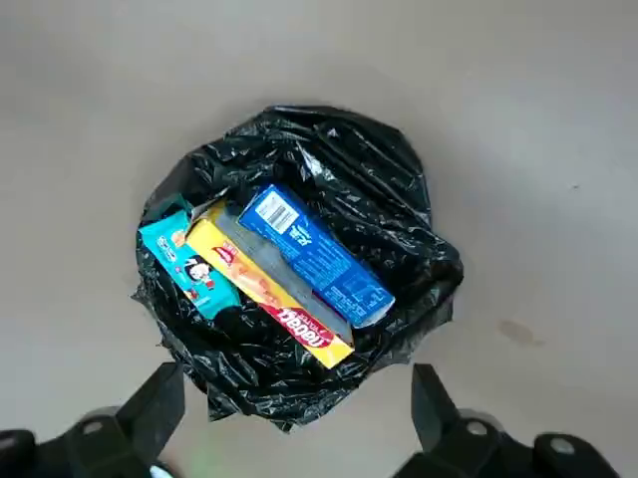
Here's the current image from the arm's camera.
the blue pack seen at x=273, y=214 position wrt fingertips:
Left 1.6 inches / up 2.0 inches / forward 8.5 inches.
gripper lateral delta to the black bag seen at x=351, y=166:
Right 1.3 inches.
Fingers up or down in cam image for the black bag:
Up.
